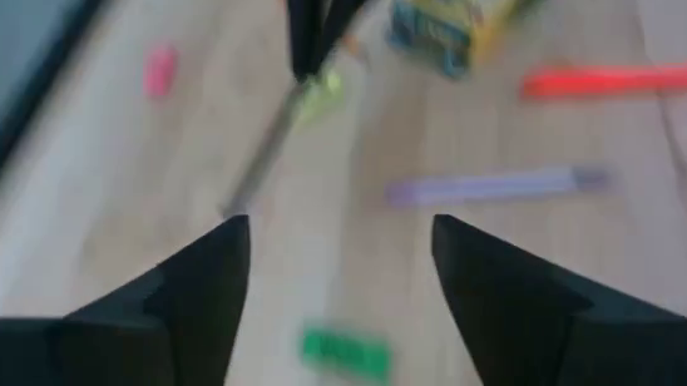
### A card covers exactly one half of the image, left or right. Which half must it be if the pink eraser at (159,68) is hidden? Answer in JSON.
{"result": "left"}

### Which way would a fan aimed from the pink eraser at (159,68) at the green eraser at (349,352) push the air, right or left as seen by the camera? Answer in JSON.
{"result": "right"}

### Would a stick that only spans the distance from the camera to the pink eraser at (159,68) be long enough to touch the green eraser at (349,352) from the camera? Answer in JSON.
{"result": "yes"}

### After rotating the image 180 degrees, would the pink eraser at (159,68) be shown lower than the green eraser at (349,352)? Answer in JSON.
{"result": "yes"}

